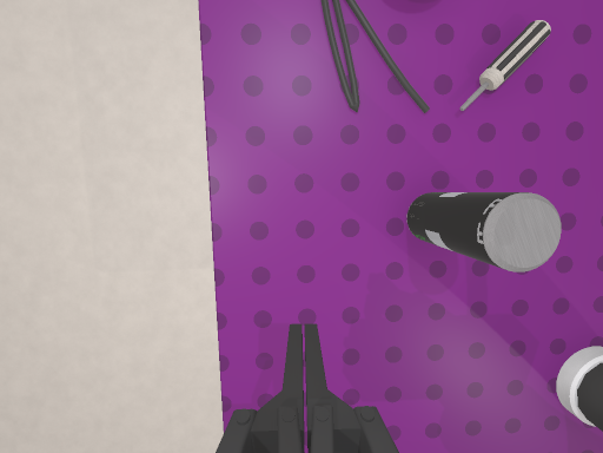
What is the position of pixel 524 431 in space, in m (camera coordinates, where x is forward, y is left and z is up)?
(0.361, -0.271, -0.248)

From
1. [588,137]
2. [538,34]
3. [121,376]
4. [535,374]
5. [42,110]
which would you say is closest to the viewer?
[538,34]

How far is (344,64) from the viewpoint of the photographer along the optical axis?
0.995 ft

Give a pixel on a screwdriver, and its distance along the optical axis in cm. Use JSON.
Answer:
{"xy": [511, 58], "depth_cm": 28.9}

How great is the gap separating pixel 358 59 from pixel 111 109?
98.6cm

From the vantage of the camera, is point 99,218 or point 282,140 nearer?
point 282,140

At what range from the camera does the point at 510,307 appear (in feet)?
1.12

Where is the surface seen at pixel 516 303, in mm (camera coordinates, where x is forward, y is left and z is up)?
(342, -247, -89)

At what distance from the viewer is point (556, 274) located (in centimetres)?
34.0

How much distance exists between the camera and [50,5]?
0.94 metres

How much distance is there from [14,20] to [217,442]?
1.59 meters

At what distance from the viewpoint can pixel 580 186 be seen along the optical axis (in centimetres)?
33.0

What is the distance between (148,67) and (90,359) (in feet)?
3.39

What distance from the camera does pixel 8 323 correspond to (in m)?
1.04

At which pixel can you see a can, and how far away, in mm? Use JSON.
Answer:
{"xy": [489, 227], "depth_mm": 193}

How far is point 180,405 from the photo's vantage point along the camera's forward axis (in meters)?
1.11

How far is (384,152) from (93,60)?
109.5 centimetres

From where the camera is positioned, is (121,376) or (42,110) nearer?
(42,110)

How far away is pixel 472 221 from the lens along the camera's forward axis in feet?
0.68
